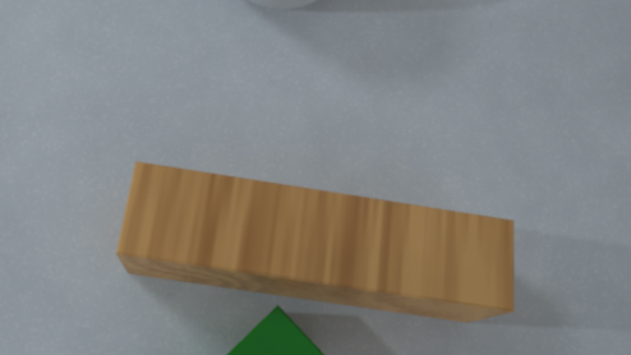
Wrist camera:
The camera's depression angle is 69 degrees.
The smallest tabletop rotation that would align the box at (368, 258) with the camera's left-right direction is 6 degrees.
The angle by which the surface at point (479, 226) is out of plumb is 90 degrees.
